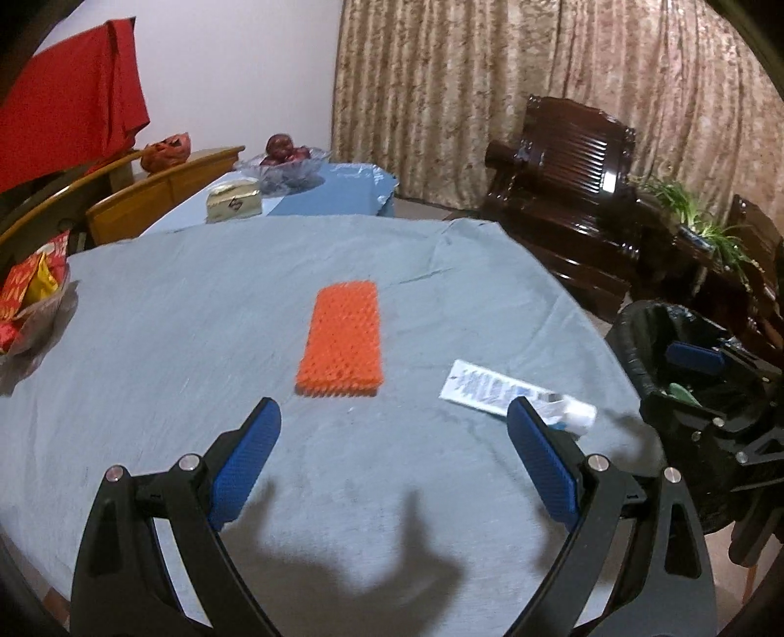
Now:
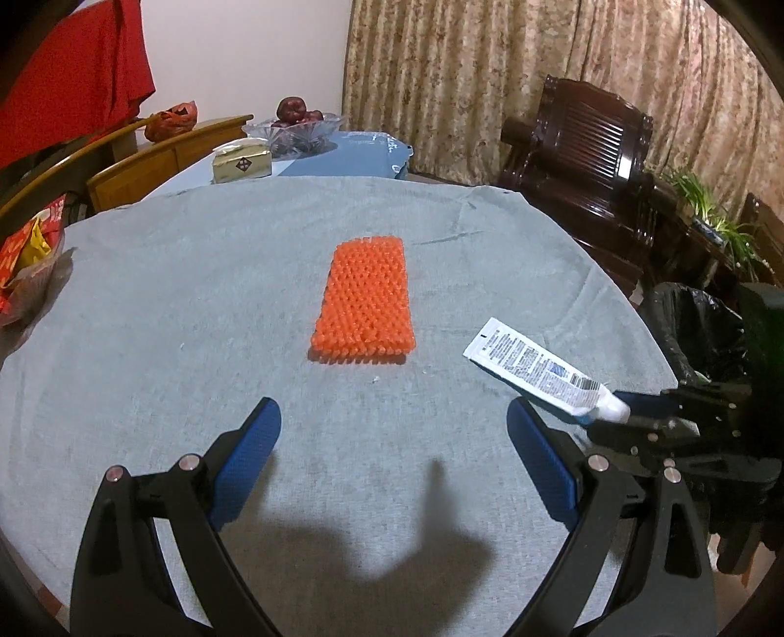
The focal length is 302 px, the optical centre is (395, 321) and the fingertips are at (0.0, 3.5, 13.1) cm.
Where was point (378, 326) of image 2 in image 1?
[352, 364]
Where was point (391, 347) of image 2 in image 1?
[363, 383]
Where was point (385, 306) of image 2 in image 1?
[359, 347]
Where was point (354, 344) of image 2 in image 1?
[332, 380]
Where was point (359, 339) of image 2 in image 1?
[336, 376]
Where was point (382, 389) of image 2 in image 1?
[356, 418]
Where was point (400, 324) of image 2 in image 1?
[371, 362]
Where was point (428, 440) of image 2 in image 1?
[395, 460]
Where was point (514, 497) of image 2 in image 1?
[482, 517]
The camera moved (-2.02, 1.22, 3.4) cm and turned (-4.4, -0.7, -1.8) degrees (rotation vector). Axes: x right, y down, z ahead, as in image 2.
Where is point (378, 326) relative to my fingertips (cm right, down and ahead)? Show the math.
Same point in image 1: (352, 364)
Lens distortion: small
Without the rotation = (352, 364) rotated by (4.4, 0.7, 1.8) degrees = (355, 339)
Disparity in x = 355 − 378 = -23 px
Pixels from centre = 355 − 395 = -40 px
Depth = (focal length × move right − pixels from centre × move ahead) / disparity = (302 × (-2.02) − (-40) × 3.4) / (-23) = (-610.04 − (-136)) / (-23) = -474.04 / (-23) = 20.6 cm
Right of the camera = (x − centre x) × depth / focal length = (378 − 395) × 20.6 / 302 = -1.2 cm
Down from the camera = (y − centre y) × depth / focal length = (326 − 321) × 20.6 / 302 = 0.3 cm
From the fingertips = (right, down, depth) − fingertips = (-1.2, 0.3, 20.6) − (0.0, 3.5, 13.1) = (-1.2, -3.2, 7.5) cm
Between the fingers? no
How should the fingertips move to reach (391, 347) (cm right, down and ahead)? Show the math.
Same point in image 1: (363, 383)
Lens distortion: small
Without the rotation = (363, 383) rotated by (4.4, 0.7, 1.8) degrees = (366, 358)
Disparity in x = 366 − 391 = -25 px
Pixels from centre = 366 − 395 = -29 px
Depth = (focal length × move right − pixels from centre × move ahead) / disparity = (302 × (-2.02) − (-29) × 3.4) / (-25) = (-610.04 − (-98.6)) / (-25) = -511.44 / (-25) = 20.5 cm
Right of the camera = (x − centre x) × depth / focal length = (391 − 395) × 20.5 / 302 = -0.3 cm
Down from the camera = (y − centre y) × depth / focal length = (347 − 321) × 20.5 / 302 = 1.8 cm
From the fingertips = (right, down, depth) − fingertips = (-0.3, 1.8, 20.5) − (0.0, 3.5, 13.1) = (-0.3, -1.7, 7.4) cm
Between the fingers? no
